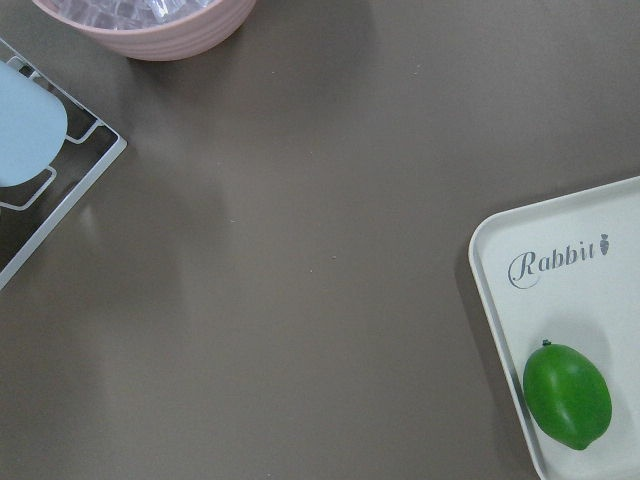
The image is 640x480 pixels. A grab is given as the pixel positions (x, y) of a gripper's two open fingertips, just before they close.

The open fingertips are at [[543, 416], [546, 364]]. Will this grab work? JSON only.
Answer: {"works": false, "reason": "too_narrow"}

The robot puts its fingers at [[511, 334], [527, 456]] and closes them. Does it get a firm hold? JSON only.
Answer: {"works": false, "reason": "slips"}

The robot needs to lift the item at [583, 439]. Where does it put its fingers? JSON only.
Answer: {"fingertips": [[551, 332], [562, 454]]}

